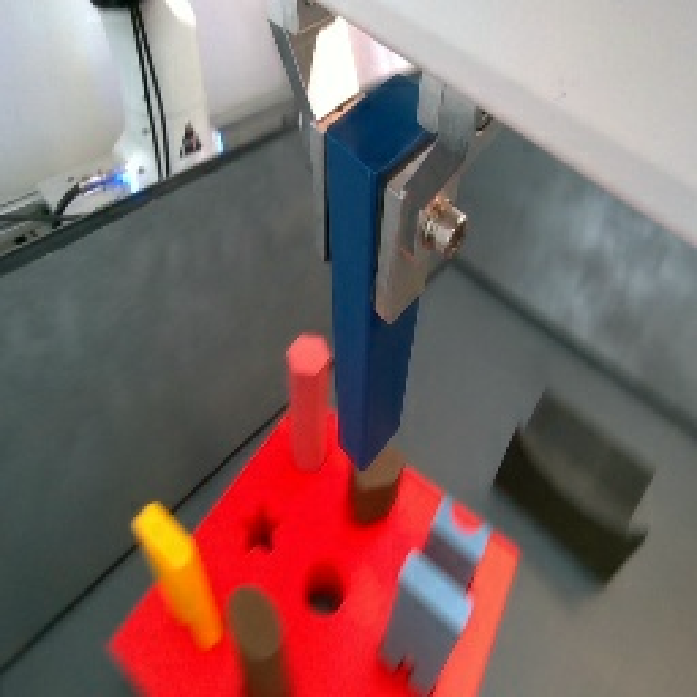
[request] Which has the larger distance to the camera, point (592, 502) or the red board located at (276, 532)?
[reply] Point (592, 502)
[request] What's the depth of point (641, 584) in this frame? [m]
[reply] Approximately 0.402 metres
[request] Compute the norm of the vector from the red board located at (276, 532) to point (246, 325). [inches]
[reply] Approximately 7.0 inches
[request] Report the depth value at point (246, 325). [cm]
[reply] Approximately 46.4 centimetres
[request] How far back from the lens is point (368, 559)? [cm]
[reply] Approximately 34.9 centimetres
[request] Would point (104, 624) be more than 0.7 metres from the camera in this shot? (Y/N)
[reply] N
